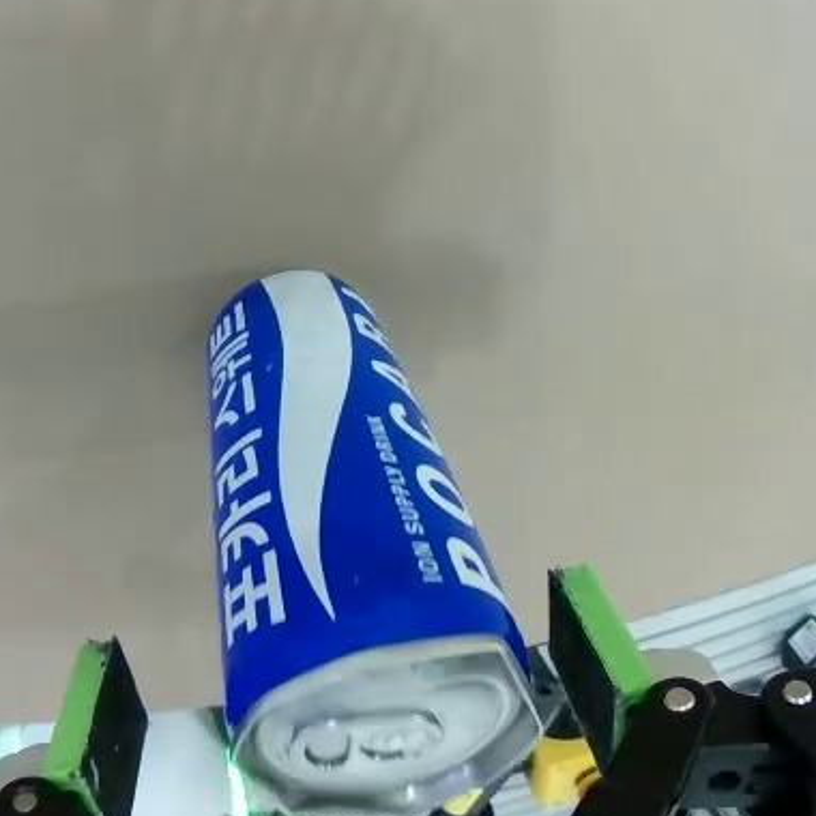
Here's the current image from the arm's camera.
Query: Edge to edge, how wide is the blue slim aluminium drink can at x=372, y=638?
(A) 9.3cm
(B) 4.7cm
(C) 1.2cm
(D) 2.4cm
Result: B
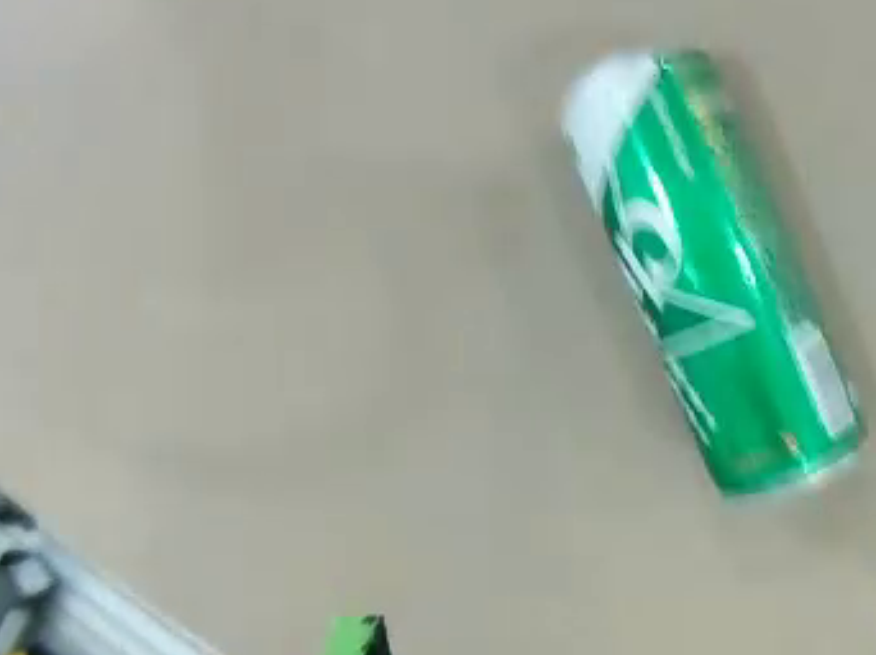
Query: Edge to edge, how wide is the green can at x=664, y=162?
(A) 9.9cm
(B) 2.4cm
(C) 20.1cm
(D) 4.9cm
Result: D
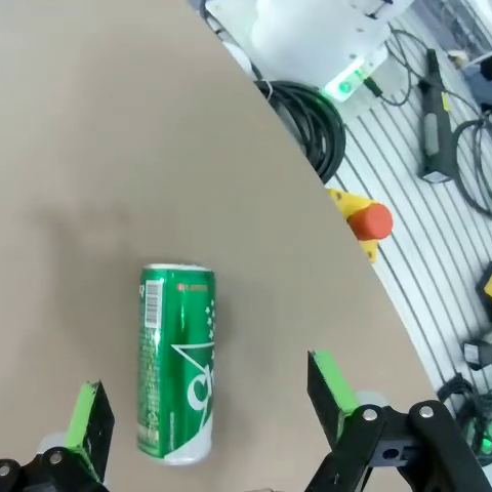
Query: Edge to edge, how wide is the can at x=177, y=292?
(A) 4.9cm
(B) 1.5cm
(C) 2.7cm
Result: A
